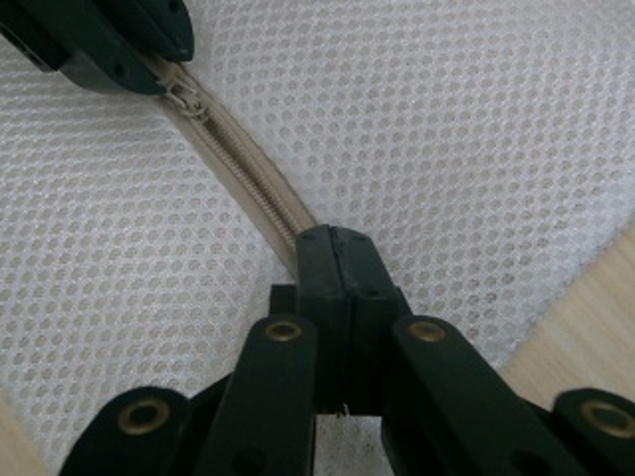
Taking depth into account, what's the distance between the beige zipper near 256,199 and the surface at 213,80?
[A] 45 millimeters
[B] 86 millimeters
[A] 45 millimeters
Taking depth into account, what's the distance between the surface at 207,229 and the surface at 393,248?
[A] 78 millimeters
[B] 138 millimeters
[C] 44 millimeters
[C] 44 millimeters
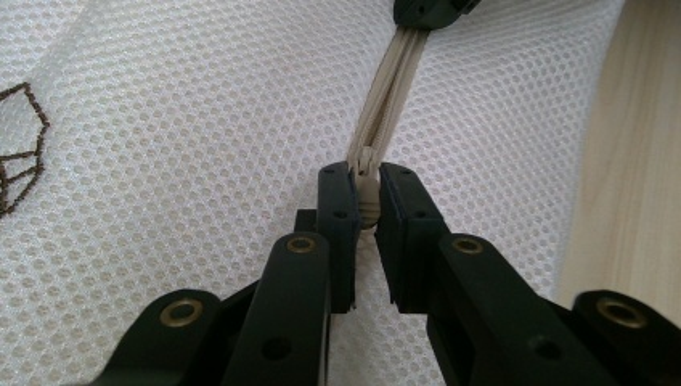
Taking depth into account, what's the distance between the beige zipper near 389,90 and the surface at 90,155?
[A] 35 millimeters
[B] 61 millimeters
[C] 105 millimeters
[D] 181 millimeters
[C] 105 millimeters
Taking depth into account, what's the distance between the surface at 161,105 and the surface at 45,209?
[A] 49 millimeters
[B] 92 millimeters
[A] 49 millimeters
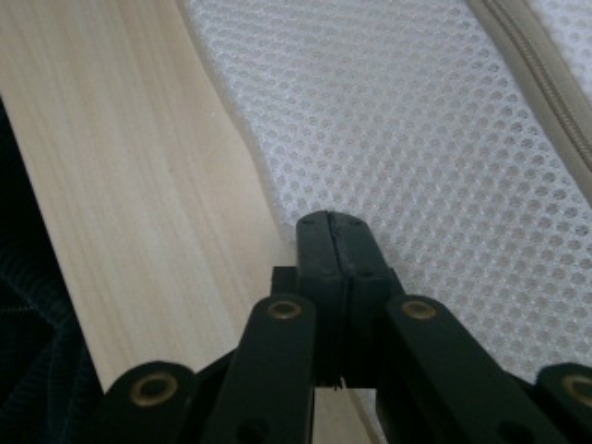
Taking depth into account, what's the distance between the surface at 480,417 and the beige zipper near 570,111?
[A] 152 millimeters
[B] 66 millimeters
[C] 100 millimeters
[C] 100 millimeters
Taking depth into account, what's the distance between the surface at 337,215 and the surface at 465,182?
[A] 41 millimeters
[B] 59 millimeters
[A] 41 millimeters
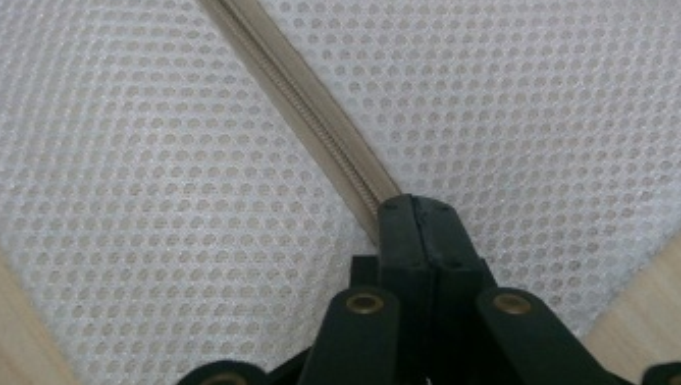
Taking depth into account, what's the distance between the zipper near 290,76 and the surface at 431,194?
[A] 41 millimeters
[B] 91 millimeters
[A] 41 millimeters
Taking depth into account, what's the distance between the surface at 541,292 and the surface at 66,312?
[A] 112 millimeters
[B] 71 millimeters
[A] 112 millimeters
